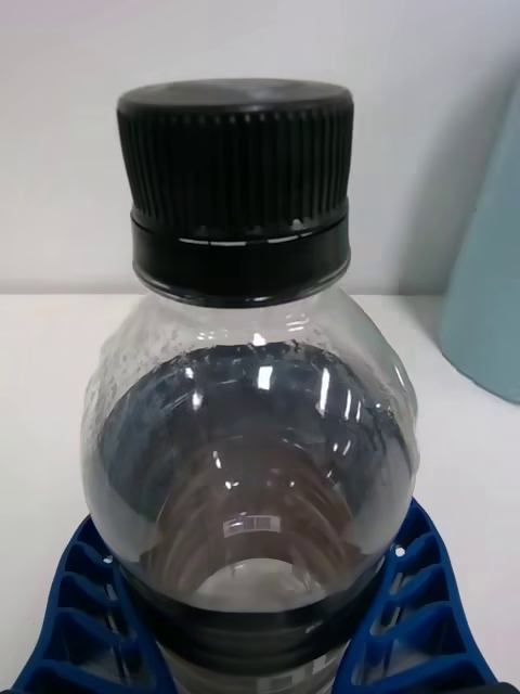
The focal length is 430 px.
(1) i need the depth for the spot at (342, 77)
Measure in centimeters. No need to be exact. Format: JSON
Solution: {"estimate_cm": 30}
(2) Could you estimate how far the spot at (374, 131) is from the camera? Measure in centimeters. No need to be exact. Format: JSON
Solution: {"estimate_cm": 32}
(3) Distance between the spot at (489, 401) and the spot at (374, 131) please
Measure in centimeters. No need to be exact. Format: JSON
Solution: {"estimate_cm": 22}
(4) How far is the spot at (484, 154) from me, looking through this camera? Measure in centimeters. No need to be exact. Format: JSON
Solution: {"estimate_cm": 34}
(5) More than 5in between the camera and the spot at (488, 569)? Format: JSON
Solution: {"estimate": true}
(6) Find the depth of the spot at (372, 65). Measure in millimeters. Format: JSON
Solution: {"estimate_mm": 297}
